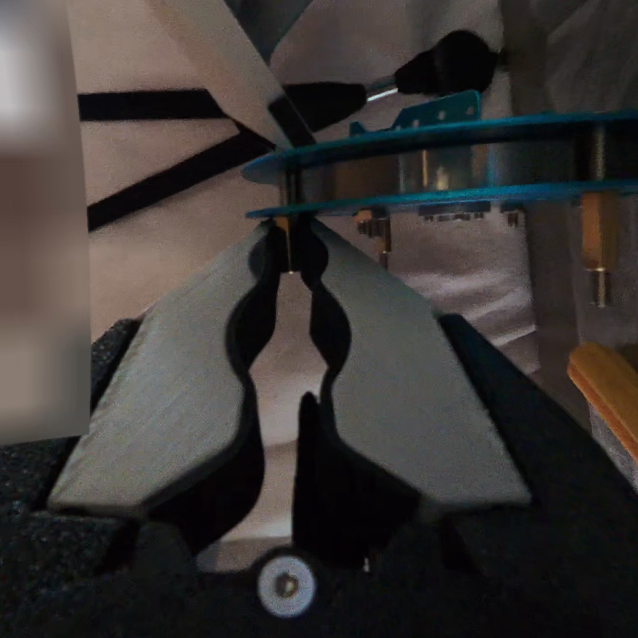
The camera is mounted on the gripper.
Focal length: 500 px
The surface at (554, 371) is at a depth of 25 centimetres.
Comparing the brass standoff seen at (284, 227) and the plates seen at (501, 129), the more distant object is the brass standoff.
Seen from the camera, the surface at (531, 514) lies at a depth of 7 centimetres.
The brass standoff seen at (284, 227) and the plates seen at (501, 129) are 6 centimetres apart.
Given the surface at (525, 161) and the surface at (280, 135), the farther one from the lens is the surface at (280, 135).
